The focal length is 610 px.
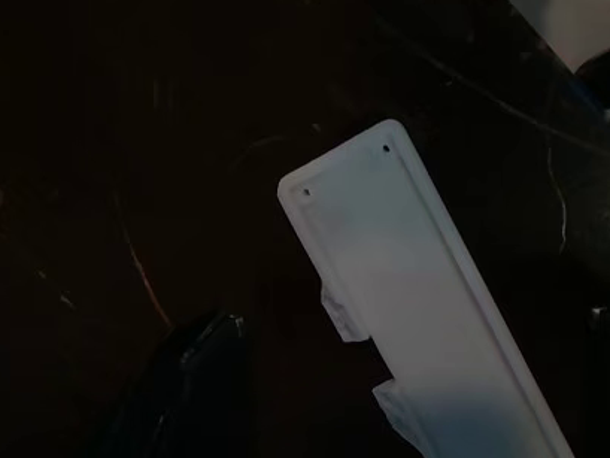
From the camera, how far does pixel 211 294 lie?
132 mm

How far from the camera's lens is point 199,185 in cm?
12.9

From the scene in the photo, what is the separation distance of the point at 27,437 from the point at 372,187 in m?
0.104

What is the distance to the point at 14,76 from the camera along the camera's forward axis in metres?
0.133

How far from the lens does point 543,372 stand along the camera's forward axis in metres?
0.118

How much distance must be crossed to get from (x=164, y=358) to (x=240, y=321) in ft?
0.130

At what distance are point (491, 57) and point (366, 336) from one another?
0.060m

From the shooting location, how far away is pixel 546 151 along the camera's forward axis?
114 millimetres

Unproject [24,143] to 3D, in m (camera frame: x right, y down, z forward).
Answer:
(-0.060, -0.018, 0.135)

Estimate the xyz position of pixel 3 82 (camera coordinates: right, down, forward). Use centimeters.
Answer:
(-6.3, -3.1, 13.3)

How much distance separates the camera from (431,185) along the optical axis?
11.8 centimetres

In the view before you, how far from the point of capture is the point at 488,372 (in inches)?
4.65

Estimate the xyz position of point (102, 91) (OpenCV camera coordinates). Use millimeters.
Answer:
(-42, -28, 130)

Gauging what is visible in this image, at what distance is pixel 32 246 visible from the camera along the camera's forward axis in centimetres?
14.0

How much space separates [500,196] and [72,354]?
0.102 m

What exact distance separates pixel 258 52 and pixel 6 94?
5.6cm

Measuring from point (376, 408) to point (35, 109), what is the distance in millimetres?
96

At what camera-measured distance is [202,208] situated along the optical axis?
129 mm
